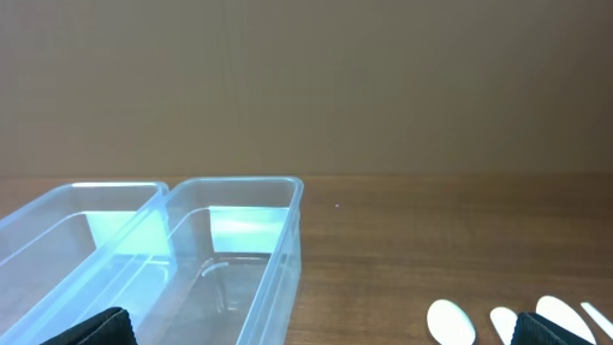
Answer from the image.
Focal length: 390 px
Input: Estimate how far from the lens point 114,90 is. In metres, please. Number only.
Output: 0.627
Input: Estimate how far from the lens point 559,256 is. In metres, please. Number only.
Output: 0.393
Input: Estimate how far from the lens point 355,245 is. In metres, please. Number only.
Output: 0.442
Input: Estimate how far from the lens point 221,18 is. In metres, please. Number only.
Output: 0.555
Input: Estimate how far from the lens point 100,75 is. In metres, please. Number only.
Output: 0.619
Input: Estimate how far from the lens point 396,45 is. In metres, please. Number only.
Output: 0.534
